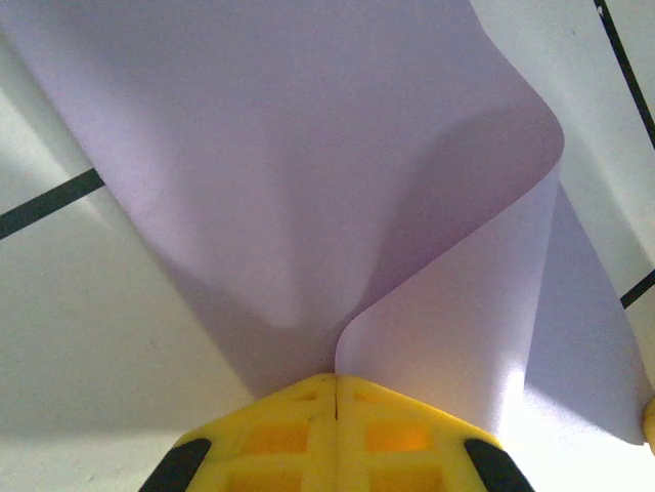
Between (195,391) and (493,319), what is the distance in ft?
0.244

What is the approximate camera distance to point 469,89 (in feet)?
0.341

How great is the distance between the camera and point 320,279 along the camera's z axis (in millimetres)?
94

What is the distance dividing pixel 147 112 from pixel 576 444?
0.469 feet

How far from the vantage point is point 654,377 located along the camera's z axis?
4.90 inches

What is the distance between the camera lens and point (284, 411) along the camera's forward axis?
7.4 cm

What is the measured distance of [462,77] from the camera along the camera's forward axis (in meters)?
0.103

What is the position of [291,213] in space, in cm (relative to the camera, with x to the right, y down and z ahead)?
(-0.8, -0.8, 9.2)

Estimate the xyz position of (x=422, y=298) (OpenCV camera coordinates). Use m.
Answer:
(0.024, 0.012, 0.100)

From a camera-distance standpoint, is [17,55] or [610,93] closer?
[17,55]

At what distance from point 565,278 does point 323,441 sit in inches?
3.44

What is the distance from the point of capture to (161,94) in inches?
3.30

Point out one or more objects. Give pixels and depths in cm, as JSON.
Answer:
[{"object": "sheet", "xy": [307, 154], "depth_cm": 9.3}]

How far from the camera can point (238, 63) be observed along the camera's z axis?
0.288ft

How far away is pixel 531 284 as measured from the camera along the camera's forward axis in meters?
0.108

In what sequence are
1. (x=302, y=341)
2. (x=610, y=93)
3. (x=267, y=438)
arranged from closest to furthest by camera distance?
1. (x=267, y=438)
2. (x=302, y=341)
3. (x=610, y=93)

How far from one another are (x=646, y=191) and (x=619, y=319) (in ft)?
0.131

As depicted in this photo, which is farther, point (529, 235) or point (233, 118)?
point (529, 235)
